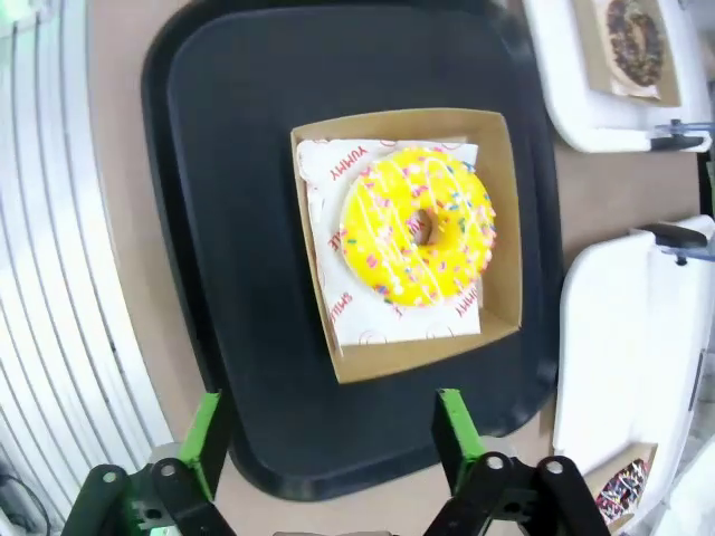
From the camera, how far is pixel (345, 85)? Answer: 22.5 cm
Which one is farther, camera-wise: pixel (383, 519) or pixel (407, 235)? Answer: pixel (383, 519)
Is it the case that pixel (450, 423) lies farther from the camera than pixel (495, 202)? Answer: no
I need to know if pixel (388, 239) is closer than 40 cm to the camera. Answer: yes
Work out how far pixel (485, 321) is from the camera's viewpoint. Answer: 25.2 cm
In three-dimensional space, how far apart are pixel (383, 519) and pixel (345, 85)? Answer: 30.7 cm
